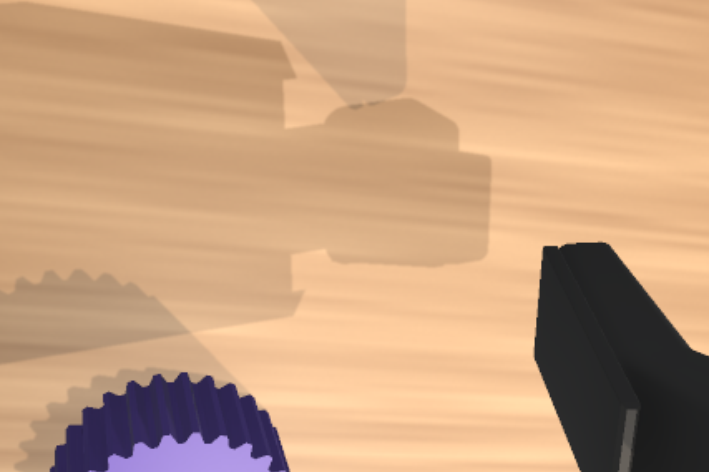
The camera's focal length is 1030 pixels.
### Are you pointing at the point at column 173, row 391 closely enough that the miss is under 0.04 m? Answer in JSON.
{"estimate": true}

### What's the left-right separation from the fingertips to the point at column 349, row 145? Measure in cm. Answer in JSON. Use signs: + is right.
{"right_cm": 2.0}

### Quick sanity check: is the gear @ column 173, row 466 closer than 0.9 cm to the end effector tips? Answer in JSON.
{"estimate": false}

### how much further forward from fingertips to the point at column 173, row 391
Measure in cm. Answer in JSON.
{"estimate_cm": 0.9}

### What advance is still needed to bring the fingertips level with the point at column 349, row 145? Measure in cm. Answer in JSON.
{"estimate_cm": 1.6}

